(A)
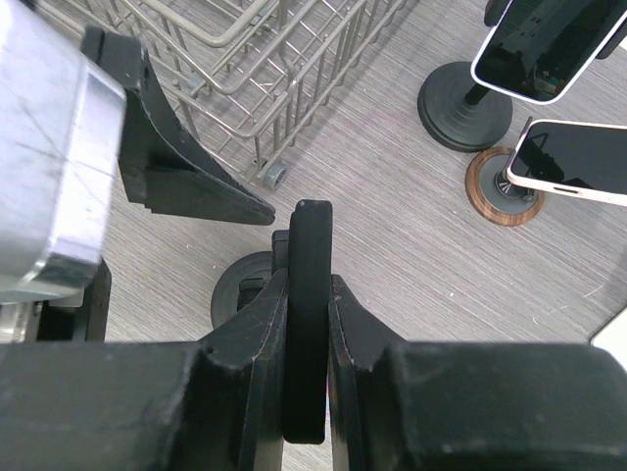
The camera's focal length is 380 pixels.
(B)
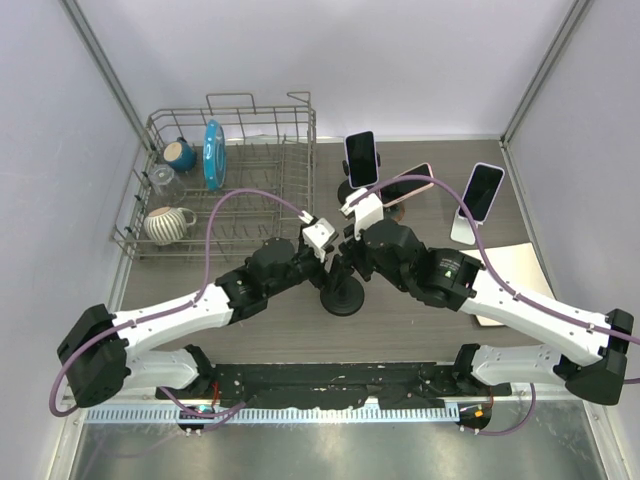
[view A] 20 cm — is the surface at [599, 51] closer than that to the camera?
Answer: No
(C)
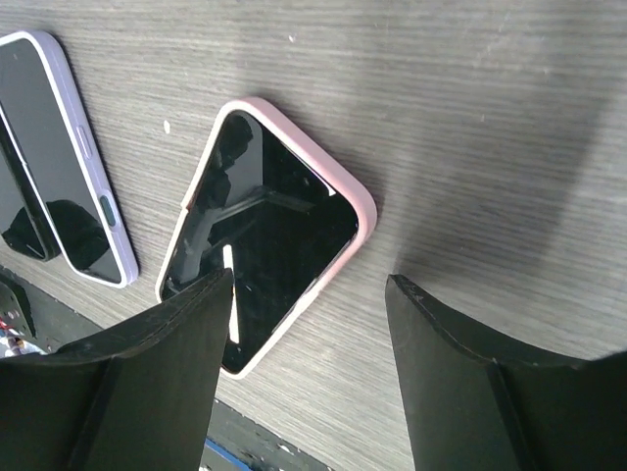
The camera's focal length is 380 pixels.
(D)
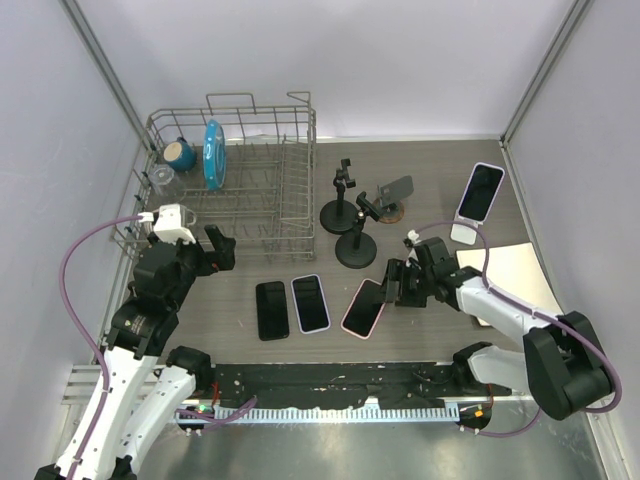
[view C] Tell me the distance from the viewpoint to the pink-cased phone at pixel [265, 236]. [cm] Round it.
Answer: Estimated at 16 cm.
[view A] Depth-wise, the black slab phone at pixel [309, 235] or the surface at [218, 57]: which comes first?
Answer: The black slab phone at pixel [309, 235].
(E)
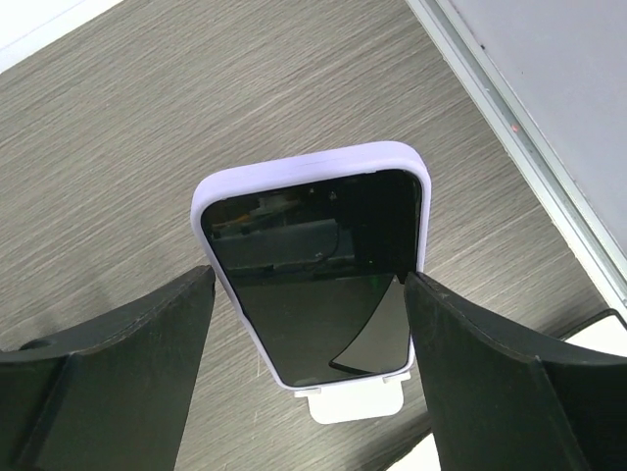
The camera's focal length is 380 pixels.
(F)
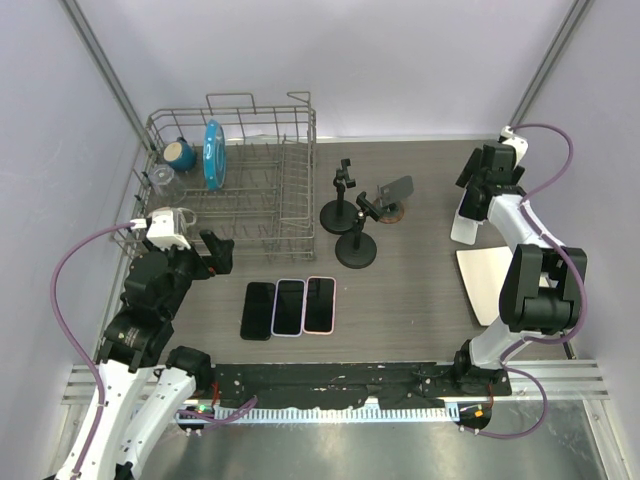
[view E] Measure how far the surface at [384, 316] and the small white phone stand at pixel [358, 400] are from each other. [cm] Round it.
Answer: ~13 cm
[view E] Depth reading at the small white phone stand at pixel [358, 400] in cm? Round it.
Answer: The depth is 27 cm.
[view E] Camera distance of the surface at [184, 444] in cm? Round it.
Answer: 28 cm from the camera.
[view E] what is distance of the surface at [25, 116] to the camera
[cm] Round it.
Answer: About 32 cm.
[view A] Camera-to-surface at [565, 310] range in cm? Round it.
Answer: I'd say 41 cm.
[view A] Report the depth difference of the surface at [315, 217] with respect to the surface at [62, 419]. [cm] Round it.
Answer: The surface at [315, 217] sits 9 cm further back.
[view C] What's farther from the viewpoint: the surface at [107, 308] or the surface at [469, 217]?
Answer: I think the surface at [107, 308].
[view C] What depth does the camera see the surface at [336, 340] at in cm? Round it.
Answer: I'd say 18 cm.
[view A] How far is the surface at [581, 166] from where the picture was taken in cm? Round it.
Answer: 33 cm, roughly.
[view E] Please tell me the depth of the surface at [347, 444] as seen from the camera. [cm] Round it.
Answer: The surface at [347, 444] sits about 27 cm away.
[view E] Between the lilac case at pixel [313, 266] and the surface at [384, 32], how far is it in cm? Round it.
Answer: 25 cm
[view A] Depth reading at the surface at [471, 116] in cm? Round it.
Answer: About 43 cm from the camera.
